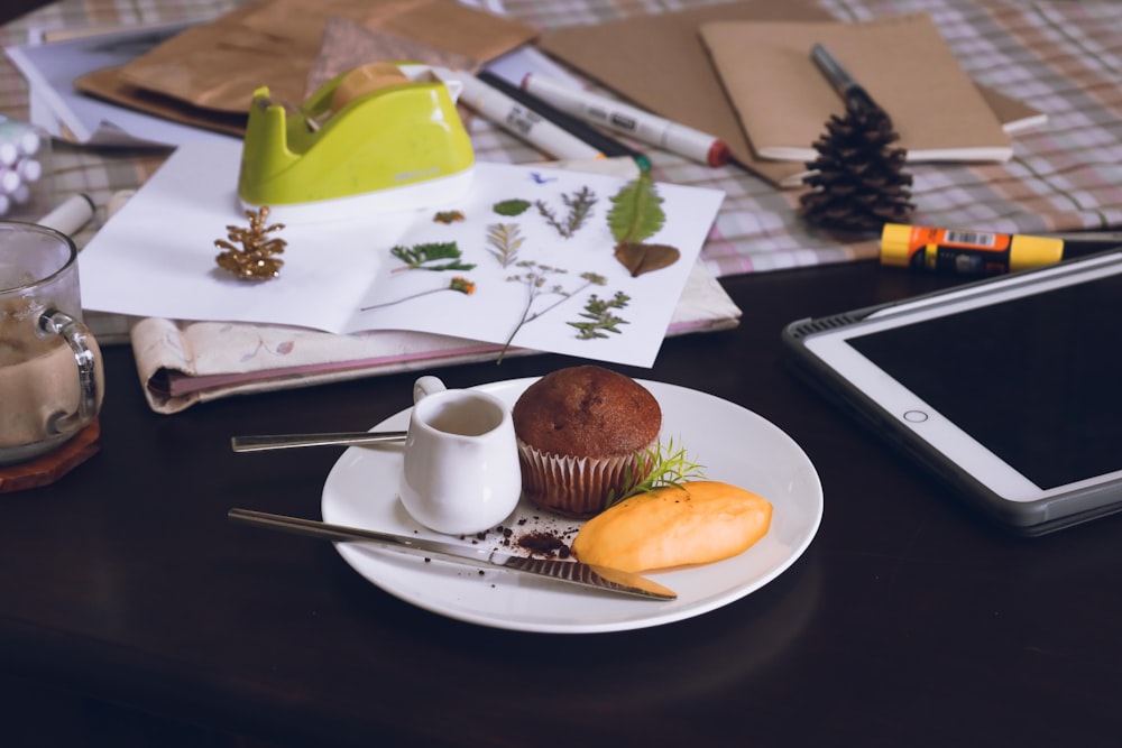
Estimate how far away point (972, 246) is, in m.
0.919
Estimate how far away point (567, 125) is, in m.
1.186
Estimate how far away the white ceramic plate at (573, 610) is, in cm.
61.6
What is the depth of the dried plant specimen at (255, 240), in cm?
88.7
